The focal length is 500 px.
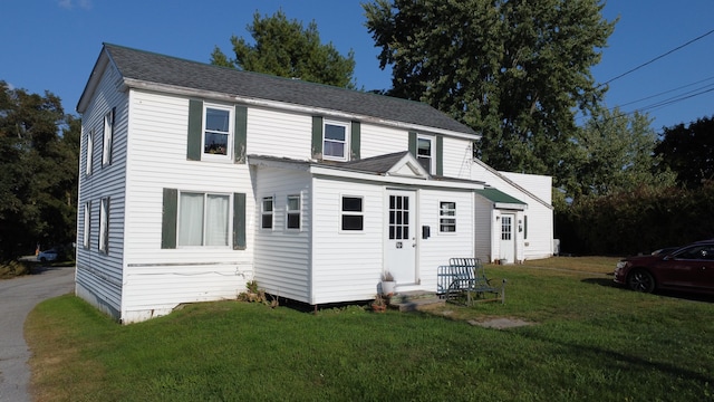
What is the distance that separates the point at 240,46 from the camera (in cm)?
3950

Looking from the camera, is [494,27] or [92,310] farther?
[494,27]

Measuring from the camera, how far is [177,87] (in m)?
12.4

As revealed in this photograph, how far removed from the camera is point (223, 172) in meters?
13.3

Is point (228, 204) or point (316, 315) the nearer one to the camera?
point (316, 315)

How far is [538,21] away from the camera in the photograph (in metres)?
31.4

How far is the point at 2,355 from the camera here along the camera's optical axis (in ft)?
33.0

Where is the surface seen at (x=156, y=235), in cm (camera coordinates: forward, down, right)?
(1228, 84, -495)

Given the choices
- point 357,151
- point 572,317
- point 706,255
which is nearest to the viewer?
point 572,317

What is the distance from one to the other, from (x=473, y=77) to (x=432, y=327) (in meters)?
25.3

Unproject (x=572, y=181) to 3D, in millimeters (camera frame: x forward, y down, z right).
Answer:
(35906, -1410, 15594)

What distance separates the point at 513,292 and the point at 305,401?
9.37 metres

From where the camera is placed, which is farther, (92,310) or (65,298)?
(65,298)

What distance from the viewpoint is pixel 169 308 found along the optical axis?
12328mm

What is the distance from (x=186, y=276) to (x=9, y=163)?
69.2ft

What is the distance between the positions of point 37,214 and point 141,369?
26.6 metres

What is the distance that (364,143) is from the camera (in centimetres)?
1569

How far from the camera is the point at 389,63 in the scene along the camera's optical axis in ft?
123

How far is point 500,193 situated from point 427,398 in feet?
61.0

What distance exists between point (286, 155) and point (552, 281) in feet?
29.8

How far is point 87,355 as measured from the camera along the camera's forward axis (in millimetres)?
9250

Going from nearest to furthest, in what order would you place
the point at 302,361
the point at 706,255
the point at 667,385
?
the point at 667,385, the point at 302,361, the point at 706,255

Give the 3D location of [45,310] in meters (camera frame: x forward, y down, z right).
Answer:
(15.66, 3.46, -9.83)
